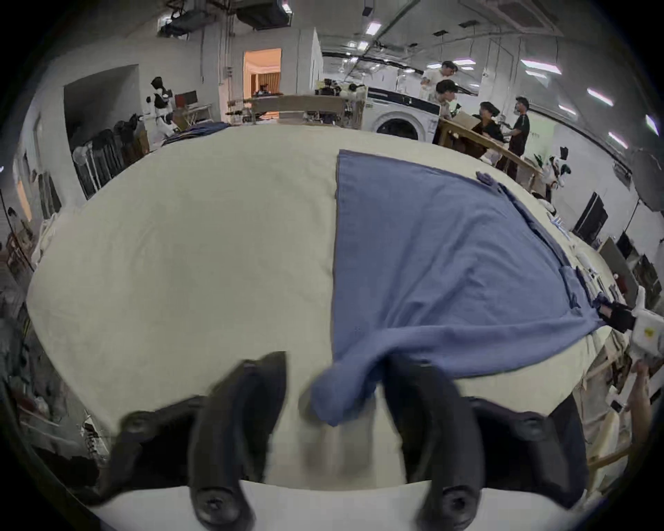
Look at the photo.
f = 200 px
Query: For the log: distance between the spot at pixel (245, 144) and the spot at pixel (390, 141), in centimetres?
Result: approx. 54.5 centimetres
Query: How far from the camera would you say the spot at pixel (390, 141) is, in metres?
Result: approx. 0.667 metres
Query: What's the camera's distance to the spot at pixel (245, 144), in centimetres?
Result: approx. 46.6 centimetres
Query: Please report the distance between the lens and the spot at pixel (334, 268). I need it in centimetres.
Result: approx. 18.4 centimetres
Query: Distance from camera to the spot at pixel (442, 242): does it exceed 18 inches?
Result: no
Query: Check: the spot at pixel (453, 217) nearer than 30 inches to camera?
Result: yes
